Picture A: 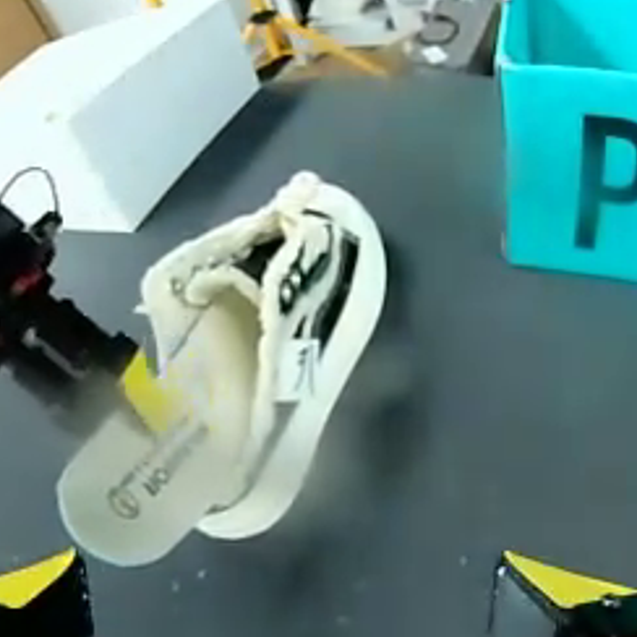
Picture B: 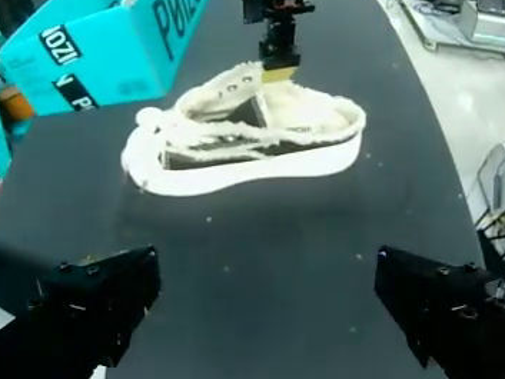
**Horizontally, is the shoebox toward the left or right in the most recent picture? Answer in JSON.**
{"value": "left"}

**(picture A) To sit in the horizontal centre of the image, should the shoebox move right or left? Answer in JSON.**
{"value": "right"}

